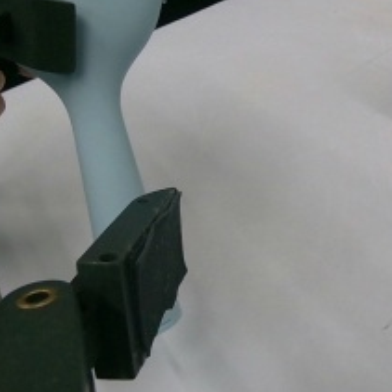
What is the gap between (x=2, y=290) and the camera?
0.273m

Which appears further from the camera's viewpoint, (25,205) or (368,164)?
(25,205)

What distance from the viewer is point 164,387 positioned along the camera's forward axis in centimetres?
19.5

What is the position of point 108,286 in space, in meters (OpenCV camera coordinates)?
(-0.015, 0.016, 0.073)

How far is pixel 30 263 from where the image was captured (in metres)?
0.283

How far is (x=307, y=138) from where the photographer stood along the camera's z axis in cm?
29.7

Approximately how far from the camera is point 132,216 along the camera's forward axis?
9.0 cm

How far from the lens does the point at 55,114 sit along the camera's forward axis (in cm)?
42.1

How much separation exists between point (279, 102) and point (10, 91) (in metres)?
0.305

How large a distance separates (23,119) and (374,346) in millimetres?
379

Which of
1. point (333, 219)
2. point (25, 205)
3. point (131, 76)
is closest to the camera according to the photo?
point (333, 219)

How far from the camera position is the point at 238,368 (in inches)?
7.46

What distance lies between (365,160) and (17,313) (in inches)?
9.67

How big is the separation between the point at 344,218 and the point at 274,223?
0.143 ft

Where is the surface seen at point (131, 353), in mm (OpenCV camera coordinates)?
(-11, 29, 75)

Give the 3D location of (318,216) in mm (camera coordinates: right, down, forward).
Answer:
(76, 13, 241)

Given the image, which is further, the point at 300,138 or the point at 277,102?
the point at 277,102

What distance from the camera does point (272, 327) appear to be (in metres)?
0.199

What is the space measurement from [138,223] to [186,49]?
0.415 m

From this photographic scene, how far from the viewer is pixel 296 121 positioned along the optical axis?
316 mm

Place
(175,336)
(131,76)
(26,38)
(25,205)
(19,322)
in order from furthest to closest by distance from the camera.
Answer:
(131,76)
(25,205)
(175,336)
(26,38)
(19,322)

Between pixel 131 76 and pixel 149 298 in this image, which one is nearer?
pixel 149 298

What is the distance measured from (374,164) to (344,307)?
11.1cm
